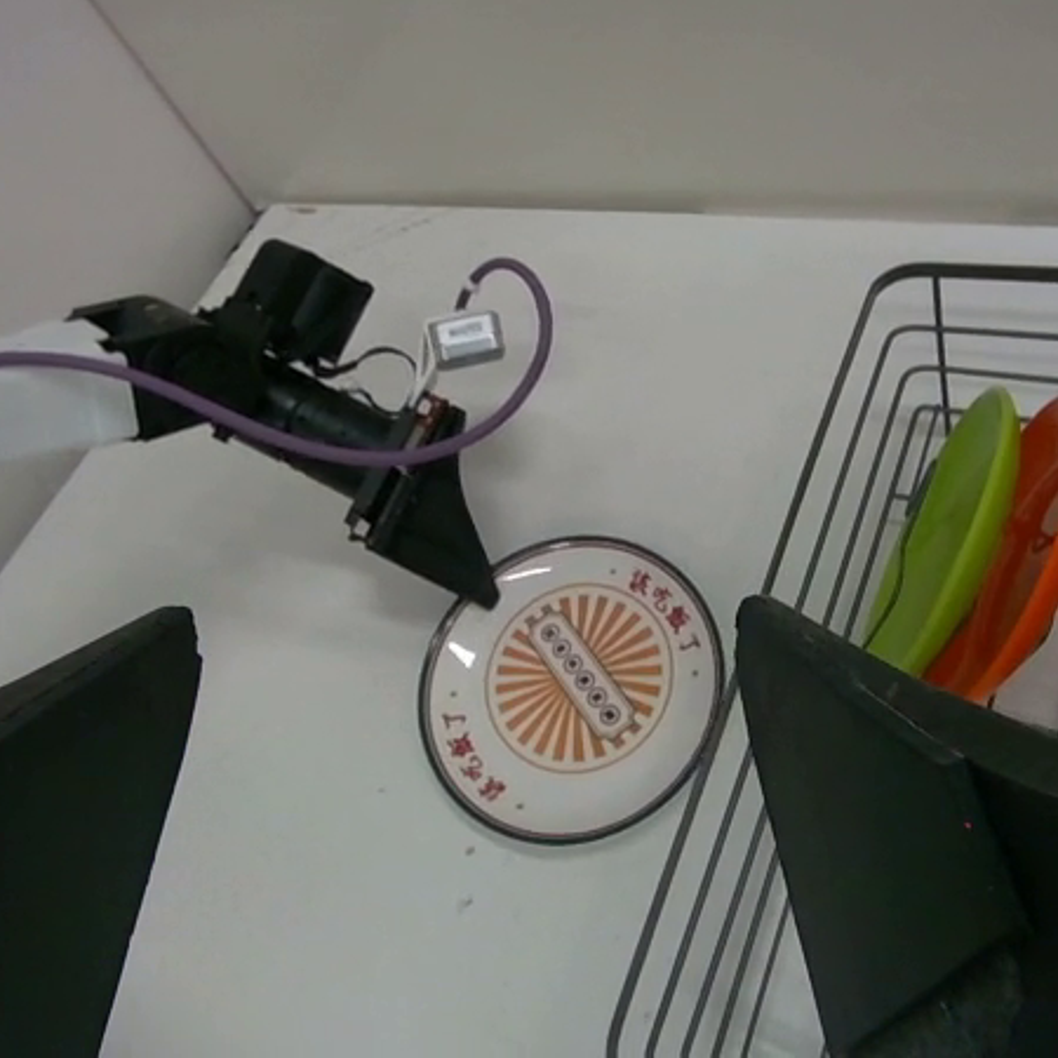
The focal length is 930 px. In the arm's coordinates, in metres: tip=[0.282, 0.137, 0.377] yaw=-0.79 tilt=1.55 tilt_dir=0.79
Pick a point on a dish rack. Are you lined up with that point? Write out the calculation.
Dish rack: at (715, 986)
Where the gripper would land if it went straight down: (784, 1004)
Error right in the image ≈ -0.030 m
Error up in the image ≈ 0.010 m
Image right, in the arm's axes = (cos(yaw), sin(yaw)) = (cos(-0.79), sin(-0.79)) = (0.704, -0.710)
Image up, in the arm's axes = (-sin(yaw), cos(yaw)) = (0.710, 0.704)
Move = error right * image right + error up * image up = -0.030 * (0.704, -0.710) + 0.010 * (0.710, 0.704) = (-0.014, 0.028) m
Goal = tip + move = (0.282, 0.137) + (-0.014, 0.028) = (0.268, 0.165) m
Distance to move = sqrt((-0.014)^2 + 0.028^2) = 0.031 m
Lined up (within 0.02 m)? 0.031 >= 0.02, so no
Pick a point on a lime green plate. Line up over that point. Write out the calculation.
Lime green plate: at (951, 534)
Where the gripper would land if it went straight down: (784, 1004)
Error right in the image ≈ 0.111 m
Error up in the image ≈ 0.145 m
Image right, in the arm's axes = (cos(yaw), sin(yaw)) = (cos(-0.79), sin(-0.79)) = (0.704, -0.710)
Image up, in the arm's axes = (-sin(yaw), cos(yaw)) = (0.710, 0.704)
Move = error right * image right + error up * image up = 0.111 * (0.704, -0.710) + 0.145 * (0.710, 0.704) = (0.181, 0.023) m
Goal = tip + move = (0.282, 0.137) + (0.181, 0.023) = (0.463, 0.160) m
Distance to move = sqrt(0.181^2 + 0.023^2) = 0.182 m
Lined up before moving (within 0.02 m)? 0.182 >= 0.02, so no
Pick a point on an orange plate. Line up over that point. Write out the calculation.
Orange plate: at (1040, 551)
Where the gripper would land if it went straight down: (784, 1004)
Error right in the image ≈ 0.136 m
Error up in the image ≈ 0.120 m
Image right, in the arm's axes = (cos(yaw), sin(yaw)) = (cos(-0.79), sin(-0.79)) = (0.704, -0.710)
Image up, in the arm's axes = (-sin(yaw), cos(yaw)) = (0.710, 0.704)
Move = error right * image right + error up * image up = 0.136 * (0.704, -0.710) + 0.120 * (0.710, 0.704) = (0.181, -0.012) m
Goal = tip + move = (0.282, 0.137) + (0.181, -0.012) = (0.463, 0.125) m
Distance to move = sqrt(0.181^2 + (-0.012)^2) = 0.181 m
Lined up before moving (within 0.02 m)? 0.181 >= 0.02, so no
